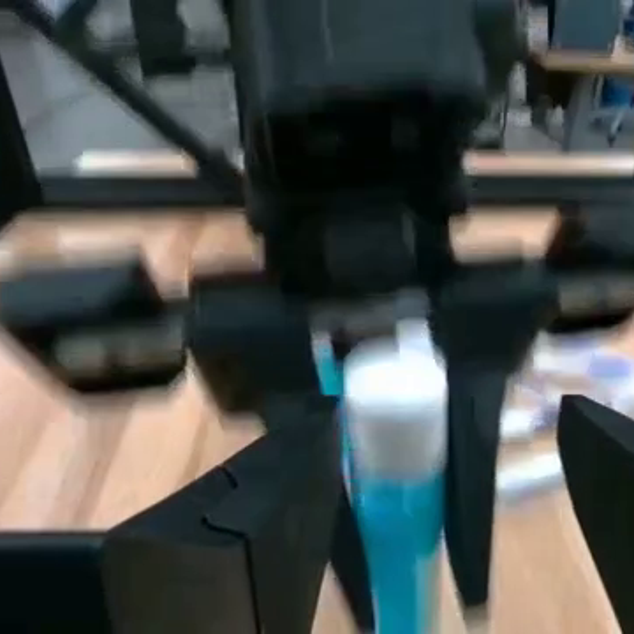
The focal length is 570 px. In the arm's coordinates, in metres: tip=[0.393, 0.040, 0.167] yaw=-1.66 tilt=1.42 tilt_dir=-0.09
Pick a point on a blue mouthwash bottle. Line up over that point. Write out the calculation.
Blue mouthwash bottle: pixel (395, 372)
Where the gripper would land: (441, 544)
Offset right in the picture ≈ -0.011 m
Offset up in the picture ≈ 0.010 m
Picture right, in the arm's axes = (cos(yaw), sin(yaw)) = (cos(-1.66), sin(-1.66)) = (-0.089, -0.996)
Picture up, in the arm's axes = (-sin(yaw), cos(yaw)) = (0.996, -0.089)
Move = offset right × picture right + offset up × picture up = -0.011 × (-0.089, -0.996) + 0.010 × (0.996, -0.089) = (0.011, 0.010) m
Target = tip + move = (0.393, 0.040) + (0.011, 0.010) = (0.404, 0.050) m
Distance to move = √(0.011² + 0.010²) = 0.015 m
Lined up to begin with (within 0.02 m)? 0.015 < 0.02, so yes
